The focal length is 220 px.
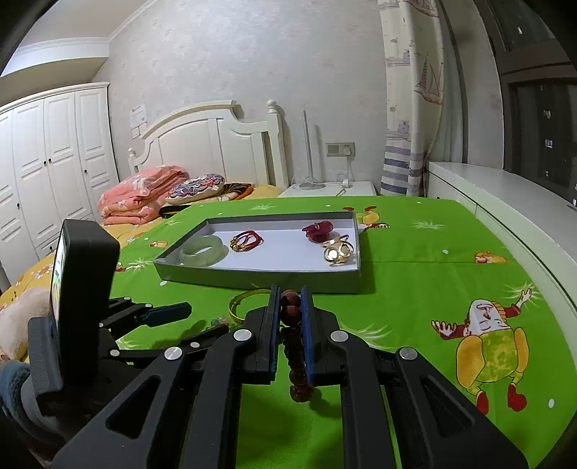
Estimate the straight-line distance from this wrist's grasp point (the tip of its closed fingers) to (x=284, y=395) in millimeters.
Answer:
82

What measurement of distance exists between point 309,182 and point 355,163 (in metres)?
0.304

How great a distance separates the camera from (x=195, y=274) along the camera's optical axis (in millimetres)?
270

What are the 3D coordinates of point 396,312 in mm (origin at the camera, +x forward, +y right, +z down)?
(195, 106, 73)

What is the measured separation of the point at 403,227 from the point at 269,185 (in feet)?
3.844

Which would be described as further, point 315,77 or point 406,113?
point 315,77

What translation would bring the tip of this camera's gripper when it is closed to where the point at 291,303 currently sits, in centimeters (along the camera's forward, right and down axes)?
(-1.3, -0.1, -0.2)

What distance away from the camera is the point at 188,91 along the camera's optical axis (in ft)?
4.160

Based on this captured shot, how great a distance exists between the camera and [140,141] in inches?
62.69

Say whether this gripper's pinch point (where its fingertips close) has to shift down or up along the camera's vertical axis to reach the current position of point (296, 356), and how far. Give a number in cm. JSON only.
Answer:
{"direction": "down", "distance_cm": 2.6}

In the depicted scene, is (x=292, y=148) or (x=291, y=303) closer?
(x=291, y=303)

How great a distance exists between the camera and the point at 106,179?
1.712 meters

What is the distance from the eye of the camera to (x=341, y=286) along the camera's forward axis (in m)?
0.229

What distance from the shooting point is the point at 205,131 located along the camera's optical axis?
1.350 metres

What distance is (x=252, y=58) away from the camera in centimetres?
106.7

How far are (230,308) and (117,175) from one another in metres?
2.566

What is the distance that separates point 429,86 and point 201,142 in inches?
56.20

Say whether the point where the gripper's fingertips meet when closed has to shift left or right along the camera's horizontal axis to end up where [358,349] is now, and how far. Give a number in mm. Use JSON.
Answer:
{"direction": "right", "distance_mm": 23}

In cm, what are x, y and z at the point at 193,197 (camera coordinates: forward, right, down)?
(108.5, -50.9, -21.7)

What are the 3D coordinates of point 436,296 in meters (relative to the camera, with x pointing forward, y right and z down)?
(0.199, 0.159, 0.063)

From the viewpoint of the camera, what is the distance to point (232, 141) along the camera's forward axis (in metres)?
1.340

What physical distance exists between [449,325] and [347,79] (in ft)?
4.322

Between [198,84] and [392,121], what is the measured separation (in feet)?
4.368

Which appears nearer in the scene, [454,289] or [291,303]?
[291,303]

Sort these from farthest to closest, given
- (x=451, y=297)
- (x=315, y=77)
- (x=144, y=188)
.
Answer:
1. (x=144, y=188)
2. (x=315, y=77)
3. (x=451, y=297)

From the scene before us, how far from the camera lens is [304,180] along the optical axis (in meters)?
1.354

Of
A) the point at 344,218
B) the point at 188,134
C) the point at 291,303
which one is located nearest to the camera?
the point at 291,303
